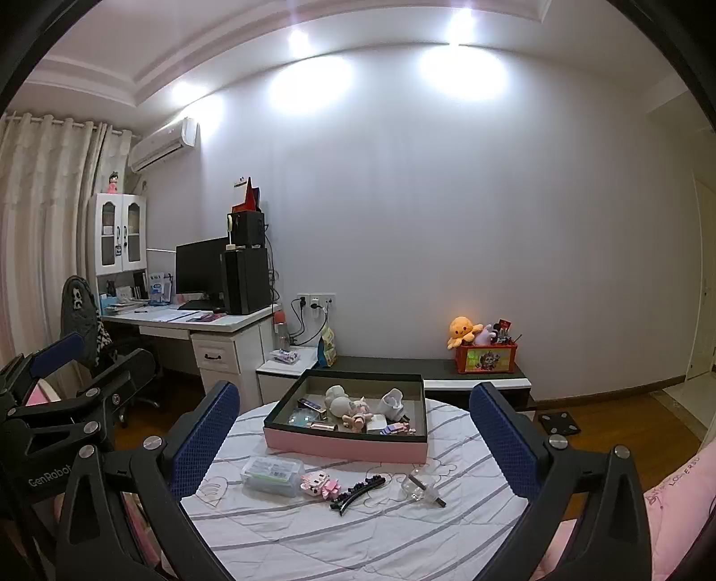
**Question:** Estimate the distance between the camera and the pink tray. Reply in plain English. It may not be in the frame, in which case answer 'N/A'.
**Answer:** The pink tray sits 0.40 m from the camera.

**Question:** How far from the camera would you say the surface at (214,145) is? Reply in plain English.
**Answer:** The z-distance from the camera to the surface at (214,145) is 1.64 m.

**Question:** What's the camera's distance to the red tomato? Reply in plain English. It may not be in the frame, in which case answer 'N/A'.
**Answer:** N/A

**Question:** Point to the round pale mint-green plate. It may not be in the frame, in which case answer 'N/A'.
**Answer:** N/A

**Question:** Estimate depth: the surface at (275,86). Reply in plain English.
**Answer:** The range from the camera to the surface at (275,86) is 1.46 m.

